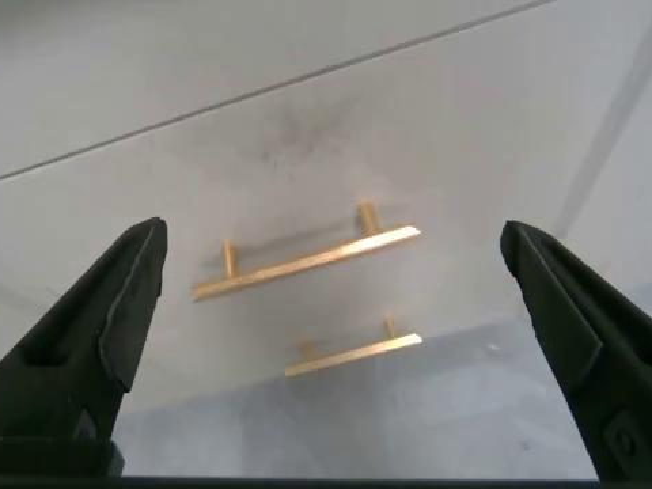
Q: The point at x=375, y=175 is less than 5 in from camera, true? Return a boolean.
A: False
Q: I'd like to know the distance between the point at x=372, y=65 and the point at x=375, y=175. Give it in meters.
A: 0.075 m
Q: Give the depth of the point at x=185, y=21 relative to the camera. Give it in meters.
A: 0.160 m
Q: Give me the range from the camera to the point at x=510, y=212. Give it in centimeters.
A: 33.0 cm
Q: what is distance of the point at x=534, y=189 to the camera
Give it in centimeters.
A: 31.2 cm
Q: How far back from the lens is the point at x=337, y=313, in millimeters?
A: 410 mm
